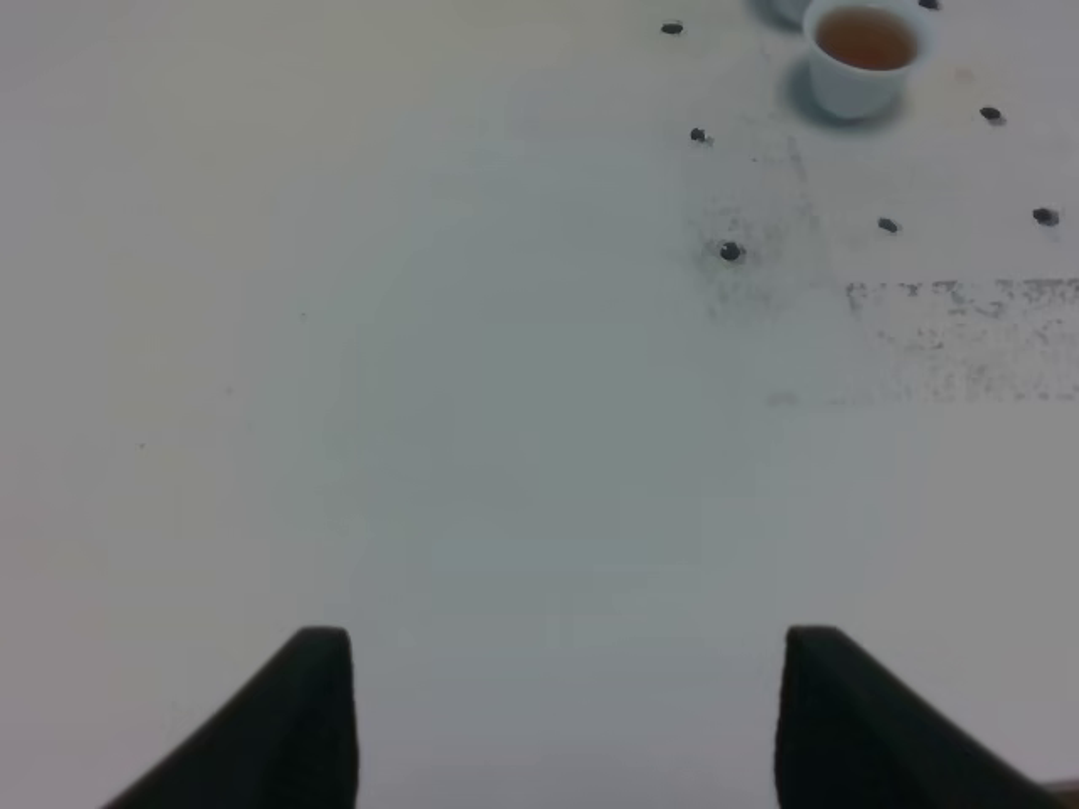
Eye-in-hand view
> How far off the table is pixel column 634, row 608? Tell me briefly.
Its height is 0.0 in.
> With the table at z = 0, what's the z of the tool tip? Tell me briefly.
The drop is 6.1 in.
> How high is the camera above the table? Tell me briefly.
The camera is at 10.7 in.
